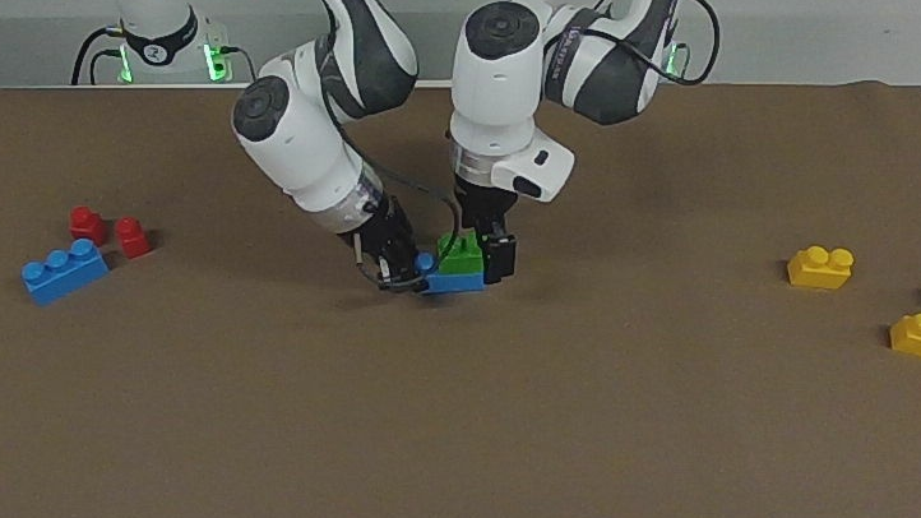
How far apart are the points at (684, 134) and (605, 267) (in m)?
0.282
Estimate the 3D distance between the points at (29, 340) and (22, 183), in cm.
26.3
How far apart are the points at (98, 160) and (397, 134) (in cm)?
44.0
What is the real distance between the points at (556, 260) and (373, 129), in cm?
34.7
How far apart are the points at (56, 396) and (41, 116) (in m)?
0.478
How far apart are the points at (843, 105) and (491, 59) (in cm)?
81.1
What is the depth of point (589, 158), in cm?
116.2
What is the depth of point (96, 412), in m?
0.921
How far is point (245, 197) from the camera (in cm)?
110.8
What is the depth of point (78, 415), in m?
0.919
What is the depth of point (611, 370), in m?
0.965
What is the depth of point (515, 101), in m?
0.739
